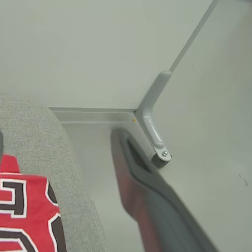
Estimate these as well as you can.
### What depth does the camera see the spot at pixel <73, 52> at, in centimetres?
Approximately 67.7 centimetres.

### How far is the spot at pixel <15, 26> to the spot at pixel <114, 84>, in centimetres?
About 36.6 centimetres.

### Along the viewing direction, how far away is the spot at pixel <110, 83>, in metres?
The spot at pixel <110, 83> sits about 0.832 metres away.

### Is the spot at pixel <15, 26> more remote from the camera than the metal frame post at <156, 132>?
no

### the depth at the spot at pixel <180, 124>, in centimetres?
The camera is 112.4 centimetres from the spot at pixel <180, 124>.

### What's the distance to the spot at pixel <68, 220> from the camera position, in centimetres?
27.8 centimetres or so.

